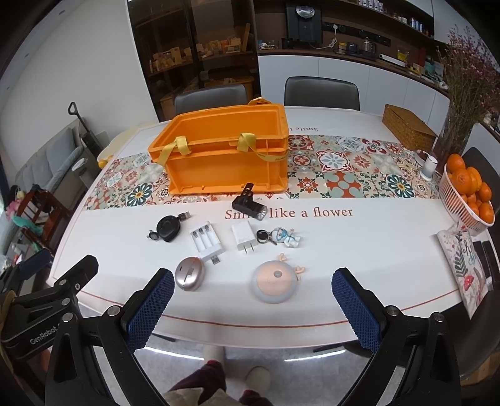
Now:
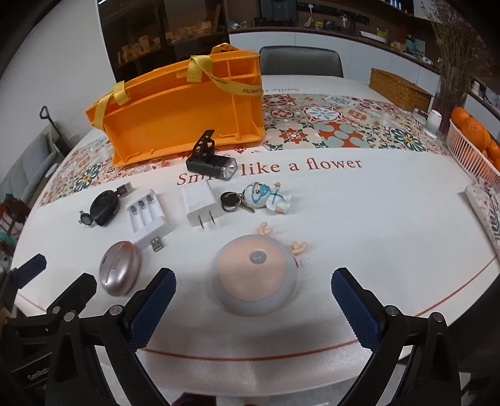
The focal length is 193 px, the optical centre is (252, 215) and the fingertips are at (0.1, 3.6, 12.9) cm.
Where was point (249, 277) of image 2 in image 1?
[272, 284]
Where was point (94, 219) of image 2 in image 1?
[161, 236]
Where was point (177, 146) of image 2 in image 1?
[222, 186]
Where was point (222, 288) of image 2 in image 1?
[258, 288]
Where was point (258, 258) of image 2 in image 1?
[278, 274]
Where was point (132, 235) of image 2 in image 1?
[197, 252]
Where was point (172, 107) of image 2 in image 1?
[223, 162]
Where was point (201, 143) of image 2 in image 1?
[244, 194]
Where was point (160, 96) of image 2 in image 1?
[215, 155]
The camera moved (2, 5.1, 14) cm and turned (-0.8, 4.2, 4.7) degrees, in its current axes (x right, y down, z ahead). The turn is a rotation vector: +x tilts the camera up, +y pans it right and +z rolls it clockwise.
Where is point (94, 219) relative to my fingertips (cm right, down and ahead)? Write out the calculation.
In image 1: (161, 236)
Lens distortion: too large to triangulate
Estimated depth ≈ 20.7 cm
Right of the camera ≈ -22.8 cm
Down from the camera ≈ 0.5 cm
From the fingertips = (right, down, depth) − fingertips = (-22.8, 0.5, 20.7) − (0.1, 3.6, 12.9) = (-22.9, -3.1, 7.8) cm
Is that point where the fingertips would close? no
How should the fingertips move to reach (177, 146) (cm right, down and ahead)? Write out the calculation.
In image 1: (222, 186)
Lens distortion: too large to triangulate
Estimated depth ≈ 29.2 cm
Right of the camera ≈ -12.7 cm
Down from the camera ≈ -11.6 cm
From the fingertips = (right, down, depth) − fingertips = (-12.7, -11.6, 29.2) − (0.1, 3.6, 12.9) = (-12.8, -15.2, 16.3) cm
Is that point where the fingertips would close? no
